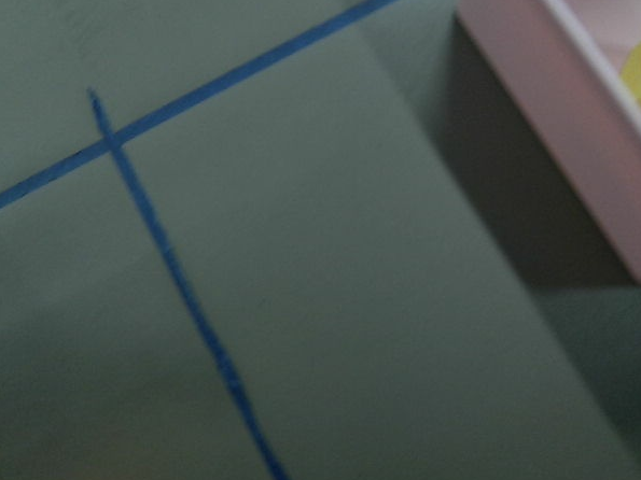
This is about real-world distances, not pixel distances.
- est. distance pixel (320, 440) to pixel (7, 56): 13.2 inches
- estimated 3D distance, pixel (404, 265) to pixel (415, 259): 0.3 inches
- pixel (404, 265) z-depth: 12.5 inches
- depth reading for pixel (5, 383): 12.9 inches
- Euclidean distance pixel (424, 274) to pixel (86, 5): 11.7 inches
- pixel (415, 259) depth from viewpoint: 12.5 inches
- pixel (320, 440) distance from viewpoint: 12.2 inches
- distance from camera to pixel (86, 5): 13.8 inches
